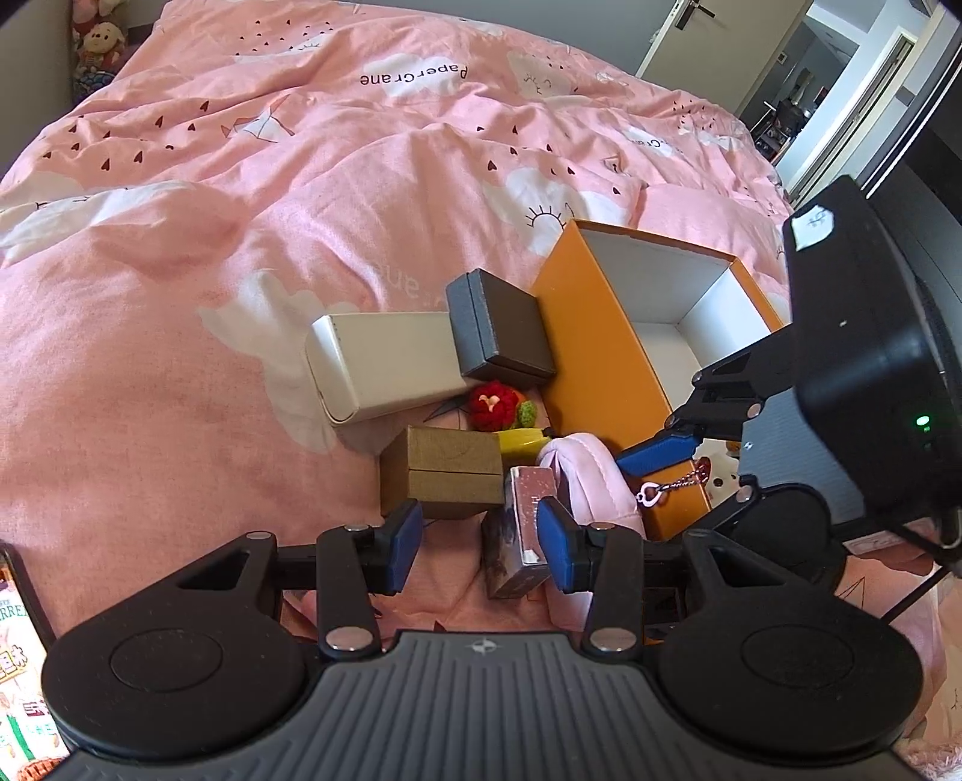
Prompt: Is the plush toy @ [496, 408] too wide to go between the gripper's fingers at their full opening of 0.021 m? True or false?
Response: True.

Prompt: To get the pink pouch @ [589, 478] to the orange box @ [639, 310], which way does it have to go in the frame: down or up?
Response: up

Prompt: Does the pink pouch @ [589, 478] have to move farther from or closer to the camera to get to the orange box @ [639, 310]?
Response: farther

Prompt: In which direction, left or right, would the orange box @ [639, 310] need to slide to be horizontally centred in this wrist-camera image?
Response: left

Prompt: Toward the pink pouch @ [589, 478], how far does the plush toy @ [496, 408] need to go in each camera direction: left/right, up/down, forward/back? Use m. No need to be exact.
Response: 0.05 to the right / 0.04 down / 0.07 back

